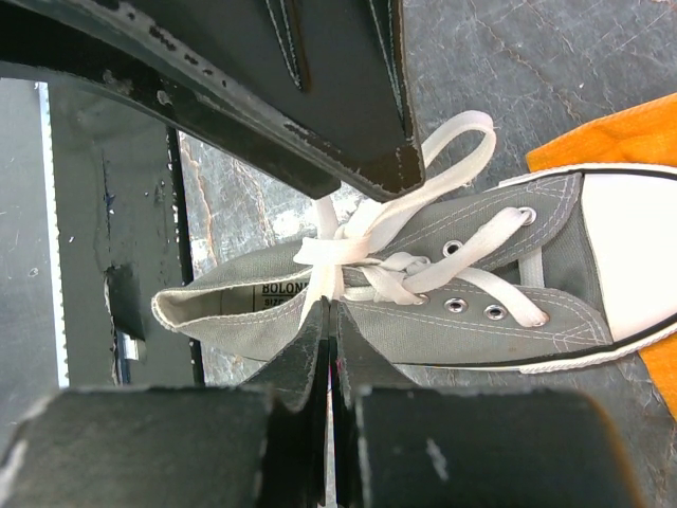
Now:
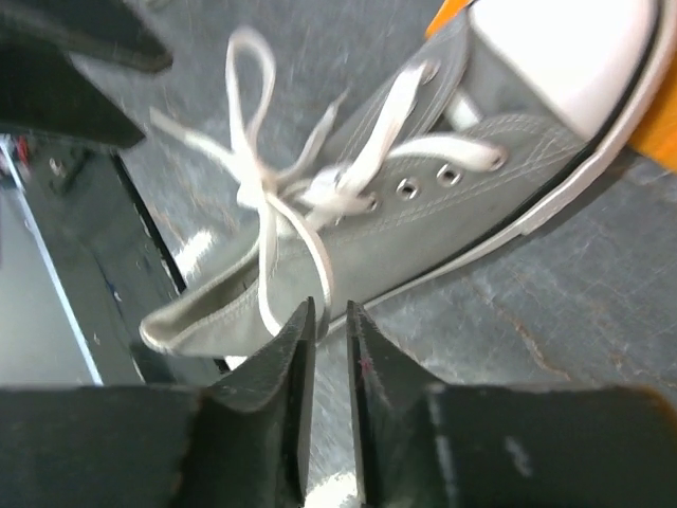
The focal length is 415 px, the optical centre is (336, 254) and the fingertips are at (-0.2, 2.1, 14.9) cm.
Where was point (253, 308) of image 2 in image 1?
[266, 325]
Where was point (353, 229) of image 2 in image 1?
[393, 308]
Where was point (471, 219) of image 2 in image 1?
[490, 349]
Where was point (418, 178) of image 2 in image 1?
[469, 302]
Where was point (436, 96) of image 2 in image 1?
[519, 244]
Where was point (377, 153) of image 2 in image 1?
[451, 272]
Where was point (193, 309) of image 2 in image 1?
[206, 294]
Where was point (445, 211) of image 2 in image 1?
[475, 333]
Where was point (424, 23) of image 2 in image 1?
[529, 142]
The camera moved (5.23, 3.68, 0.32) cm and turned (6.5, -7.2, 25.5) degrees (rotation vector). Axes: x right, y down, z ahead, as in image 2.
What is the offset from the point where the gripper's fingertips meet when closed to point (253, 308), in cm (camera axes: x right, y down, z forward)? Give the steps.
Same point in image 1: (266, 325)
Lens distortion: small
With the camera's turn undone = (266, 325) rotated by (-6.5, 7.2, -25.5) degrees = (364, 385)
Parallax in x = 364 - 253 = 111 px
Pixels from centre = 364 - 336 = 28 px
Depth = (focal length * move right - pixels from centre * move ahead) / parallax = (415 * 5.23 - 28 * 0.32) / 111 = (2170.45 - 8.96) / 111 = 2161.49 / 111 = 19.5 cm
Right of the camera = (x - centre x) * depth / focal length = (253 - 336) * 19.5 / 415 = -3.9 cm
Down from the camera = (y - centre y) * depth / focal length = (308 - 254) * 19.5 / 415 = 2.5 cm
Offset = (right, down, depth) - fingertips = (-3.9, 2.5, 19.5) - (-0.2, 2.1, 14.9) = (-3.7, 0.4, 4.6) cm
Between the fingers? no
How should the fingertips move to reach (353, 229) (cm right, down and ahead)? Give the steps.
Same point in image 1: (393, 308)
Lens distortion: small
With the camera's turn undone = (393, 308) rotated by (-6.5, 7.2, -25.5) degrees = (477, 314)
Parallax in x = 477 - 353 = 124 px
Pixels from centre = 477 - 336 = 141 px
Depth = (focal length * move right - pixels from centre * move ahead) / parallax = (415 * 5.23 - 141 * 0.32) / 124 = (2170.45 - 45.12) / 124 = 2125.33 / 124 = 17.1 cm
Right of the camera = (x - centre x) * depth / focal length = (353 - 336) * 17.1 / 415 = 0.7 cm
Down from the camera = (y - centre y) * depth / focal length = (229 - 254) * 17.1 / 415 = -1.0 cm
Offset = (right, down, depth) - fingertips = (0.7, -1.0, 17.1) - (-0.2, 2.1, 14.9) = (0.9, -3.1, 2.2) cm
Between the fingers? no
